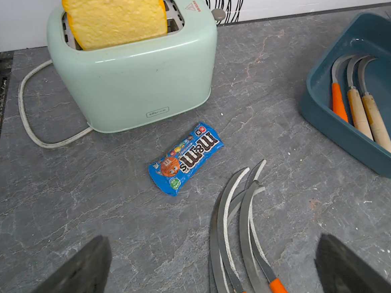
which way to nudge the arm for the dark teal storage box at pixel (360, 148), left or right
right
The dark teal storage box at pixel (360, 148): still ahead of the fingertips after they advance 10 centimeters in the direction they face?
yes
